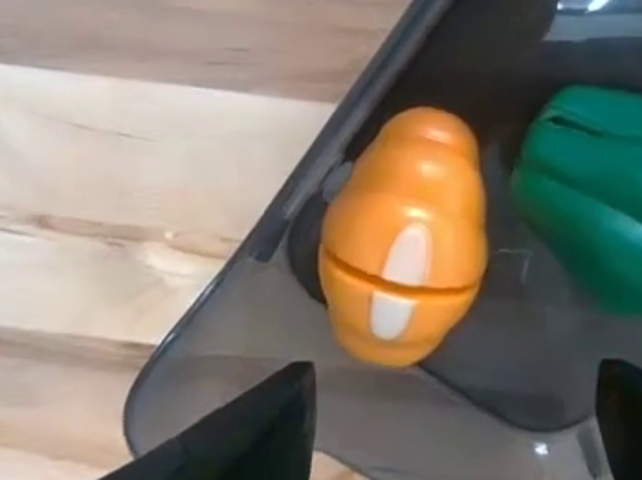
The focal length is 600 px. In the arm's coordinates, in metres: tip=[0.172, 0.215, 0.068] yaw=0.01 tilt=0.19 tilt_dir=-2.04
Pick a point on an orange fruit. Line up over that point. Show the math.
Orange fruit: at (400, 237)
Spot straight below the gripper: (466, 270)
Gap right in the image ≈ -0.016 m
Gap up in the image ≈ 0.010 m
Image right, in the arm's axes = (cos(yaw), sin(yaw)) = (cos(0.01), sin(0.01)) = (1.000, 0.010)
Image up, in the arm's axes = (-sin(yaw), cos(yaw)) = (-0.010, 1.000)
Move = gap right × image right + gap up × image up = -0.016 × (1.000, 0.010) + 0.010 × (-0.010, 1.000) = (-0.016, 0.010) m
New position = tip + move = (0.172, 0.215) + (-0.016, 0.010) = (0.156, 0.225) m
Distance to move = √((-0.016)² + 0.010²) = 0.019 m
Already lined up (within 0.02 m)? 0.019 < 0.02, so yes
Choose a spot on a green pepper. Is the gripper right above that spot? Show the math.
Green pepper: at (639, 195)
Spot straight below the gripper: (466, 270)
Gap right in the image ≈ 0.034 m
Gap up in the image ≈ 0.025 m
Image right, in the arm's axes = (cos(yaw), sin(yaw)) = (cos(0.01), sin(0.01)) = (1.000, 0.010)
Image up, in the arm's axes = (-sin(yaw), cos(yaw)) = (-0.010, 1.000)
Move = gap right × image right + gap up × image up = 0.034 × (1.000, 0.010) + 0.025 × (-0.010, 1.000) = (0.034, 0.025) m
New position = tip + move = (0.172, 0.215) + (0.034, 0.025) = (0.206, 0.240) m
Distance to move = √(0.034² + 0.025²) = 0.042 m
Lined up (within 0.02 m)? 0.042 ≥ 0.02, so no
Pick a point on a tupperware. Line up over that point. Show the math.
Tupperware: at (232, 327)
Spot straight below the gripper: (466, 270)
Gap right in the image ≈ -0.076 m
Gap up in the image ≈ -0.041 m
Image right, in the arm's axes = (cos(yaw), sin(yaw)) = (cos(0.01), sin(0.01)) = (1.000, 0.010)
Image up, in the arm's axes = (-sin(yaw), cos(yaw)) = (-0.010, 1.000)
Move = gap right × image right + gap up × image up = -0.076 × (1.000, 0.010) + (-0.041) × (-0.010, 1.000) = (-0.076, -0.042) m
New position = tip + move = (0.172, 0.215) + (-0.076, -0.042) = (0.096, 0.173) m
Distance to move = √((-0.076)² + (-0.042)²) = 0.087 m
Already lined up (within 0.02 m)? 0.087 ≥ 0.02, so no
